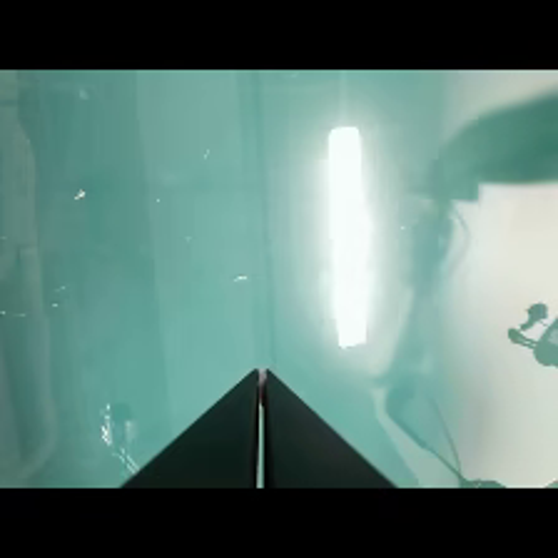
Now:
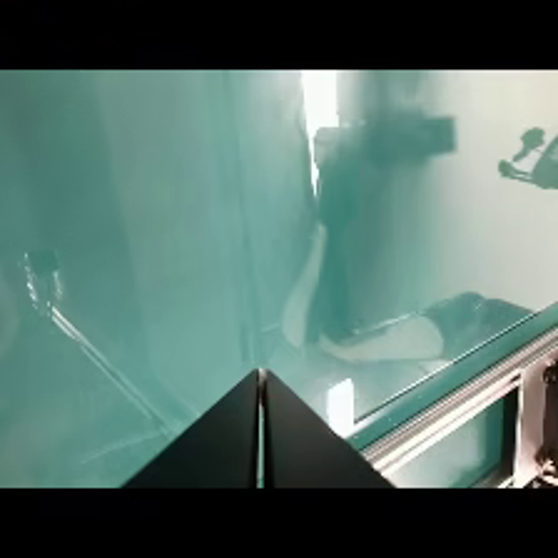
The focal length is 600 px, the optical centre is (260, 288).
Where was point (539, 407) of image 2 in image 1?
out of view
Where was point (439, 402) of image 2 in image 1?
out of view
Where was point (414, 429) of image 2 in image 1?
out of view
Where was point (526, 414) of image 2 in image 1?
out of view
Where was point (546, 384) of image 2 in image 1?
out of view
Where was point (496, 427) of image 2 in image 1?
out of view
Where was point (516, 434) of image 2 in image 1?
out of view
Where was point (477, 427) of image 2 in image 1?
out of view
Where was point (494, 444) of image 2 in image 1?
out of view
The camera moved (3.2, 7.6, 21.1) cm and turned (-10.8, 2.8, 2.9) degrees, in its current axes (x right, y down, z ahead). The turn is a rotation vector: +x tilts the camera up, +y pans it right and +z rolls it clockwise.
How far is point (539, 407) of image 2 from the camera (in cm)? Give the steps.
Match in image 1: out of view, so can't triangulate
Estimated depth ≈ 58.8 cm
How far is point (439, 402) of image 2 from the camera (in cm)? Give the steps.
Match in image 1: out of view, so can't triangulate
Estimated depth ≈ 49.7 cm
